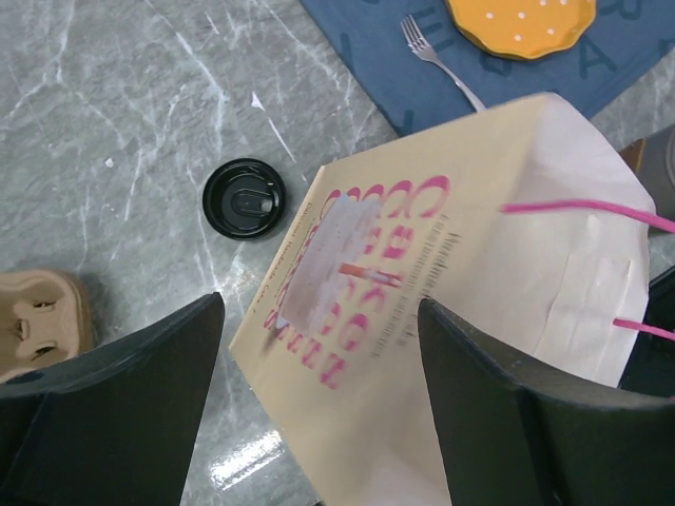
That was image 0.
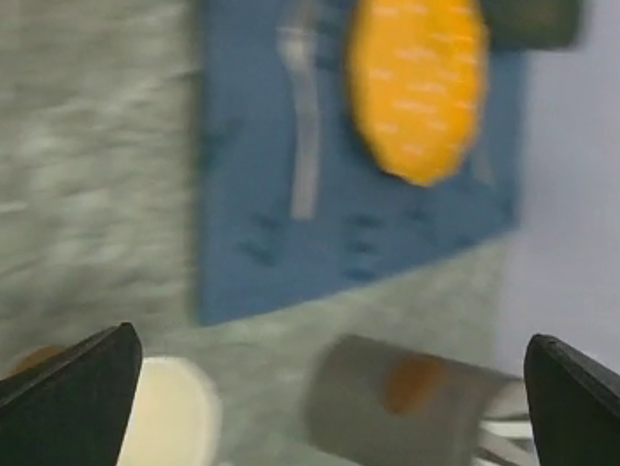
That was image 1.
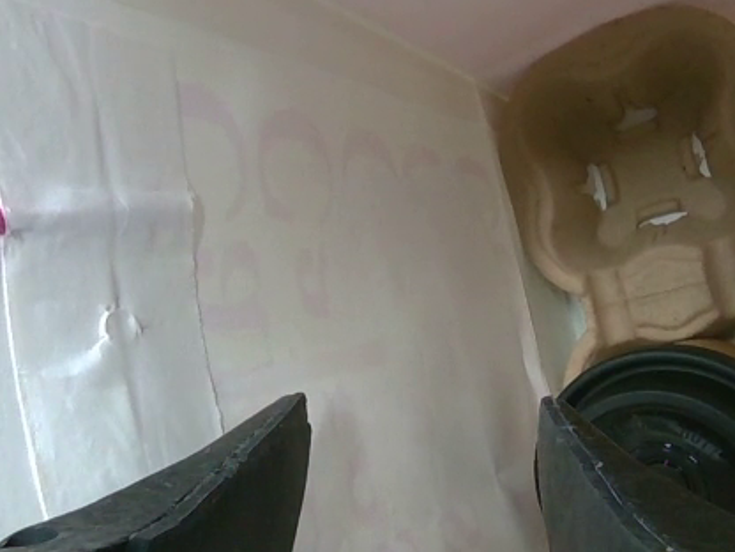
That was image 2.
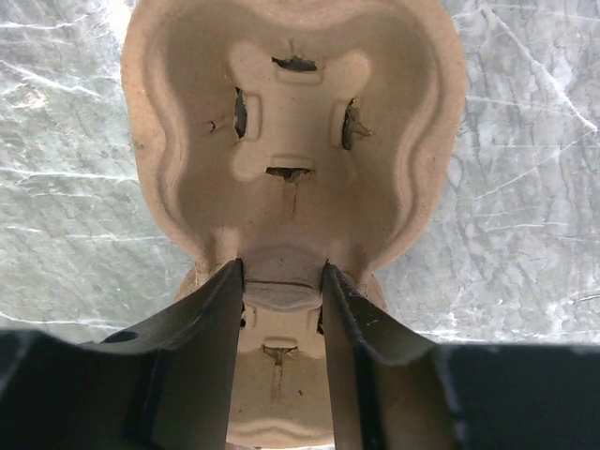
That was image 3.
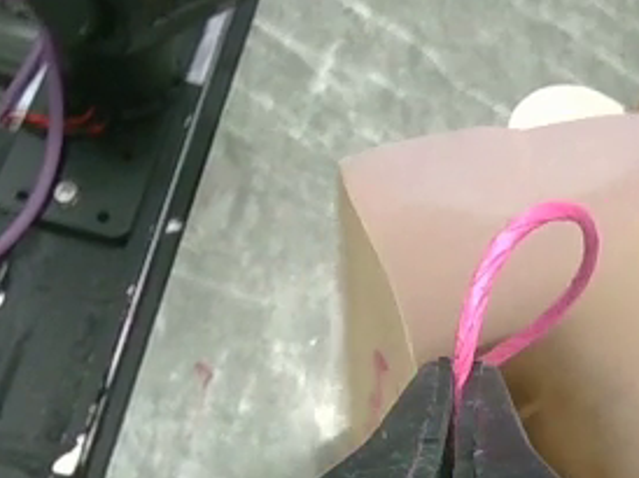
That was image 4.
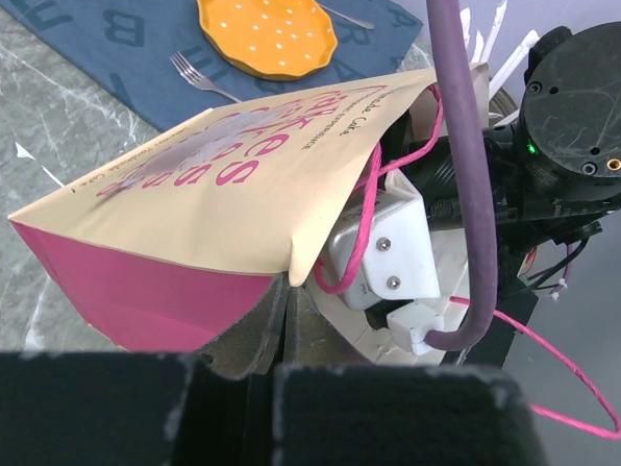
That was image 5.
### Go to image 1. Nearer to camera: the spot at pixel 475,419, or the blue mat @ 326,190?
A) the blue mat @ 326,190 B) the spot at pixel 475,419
B

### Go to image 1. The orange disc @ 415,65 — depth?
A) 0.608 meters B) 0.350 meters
A

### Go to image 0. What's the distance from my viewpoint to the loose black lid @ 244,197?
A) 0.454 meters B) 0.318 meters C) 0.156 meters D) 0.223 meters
A

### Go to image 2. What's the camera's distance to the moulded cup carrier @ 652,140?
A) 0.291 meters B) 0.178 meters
A

